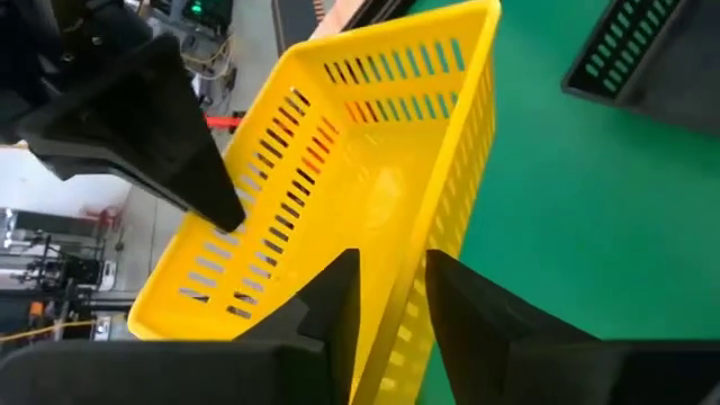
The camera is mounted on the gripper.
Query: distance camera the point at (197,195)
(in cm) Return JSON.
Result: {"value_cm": 15.0}
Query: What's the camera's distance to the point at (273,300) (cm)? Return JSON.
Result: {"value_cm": 17.7}
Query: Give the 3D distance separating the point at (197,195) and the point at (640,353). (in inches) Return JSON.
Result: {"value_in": 5.9}
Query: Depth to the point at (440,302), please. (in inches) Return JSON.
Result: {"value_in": 3.7}
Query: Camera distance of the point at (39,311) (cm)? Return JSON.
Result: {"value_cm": 250.8}
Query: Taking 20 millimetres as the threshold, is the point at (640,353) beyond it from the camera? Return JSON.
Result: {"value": true}
